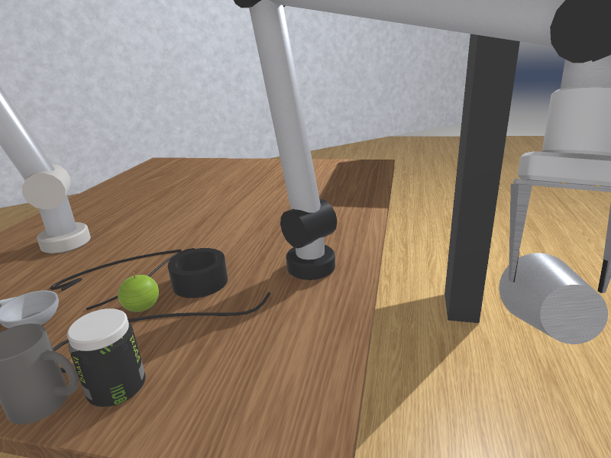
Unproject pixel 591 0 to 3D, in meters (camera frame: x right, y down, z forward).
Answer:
(0.284, -0.227, 0.418)

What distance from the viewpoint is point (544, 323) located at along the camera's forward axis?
44.5cm

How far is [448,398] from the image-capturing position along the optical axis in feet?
4.50

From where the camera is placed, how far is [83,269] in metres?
0.89

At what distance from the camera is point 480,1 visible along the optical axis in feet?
1.60

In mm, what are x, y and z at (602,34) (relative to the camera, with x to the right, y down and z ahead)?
(296, -194, 420)

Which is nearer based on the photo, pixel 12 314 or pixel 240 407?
pixel 240 407

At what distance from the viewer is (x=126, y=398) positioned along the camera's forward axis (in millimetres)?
542

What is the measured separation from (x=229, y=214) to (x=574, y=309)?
2.767 ft

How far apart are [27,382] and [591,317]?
640mm

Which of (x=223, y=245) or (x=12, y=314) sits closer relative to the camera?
(x=12, y=314)

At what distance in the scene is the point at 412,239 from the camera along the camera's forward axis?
2436 millimetres

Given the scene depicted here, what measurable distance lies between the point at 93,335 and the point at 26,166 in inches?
22.52

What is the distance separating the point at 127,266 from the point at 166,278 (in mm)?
120

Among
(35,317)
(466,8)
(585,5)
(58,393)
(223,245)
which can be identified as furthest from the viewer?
(223,245)

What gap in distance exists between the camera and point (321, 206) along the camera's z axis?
785 mm

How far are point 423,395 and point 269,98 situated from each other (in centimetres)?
111.7

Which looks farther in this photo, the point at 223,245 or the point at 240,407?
the point at 223,245

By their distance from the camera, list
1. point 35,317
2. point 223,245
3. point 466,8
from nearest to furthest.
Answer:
point 466,8 → point 35,317 → point 223,245

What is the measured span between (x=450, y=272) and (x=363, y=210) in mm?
803

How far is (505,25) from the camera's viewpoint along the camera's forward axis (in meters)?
0.48

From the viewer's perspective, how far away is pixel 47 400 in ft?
1.74

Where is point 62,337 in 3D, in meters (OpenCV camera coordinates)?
(-0.391, 0.175, 0.678)
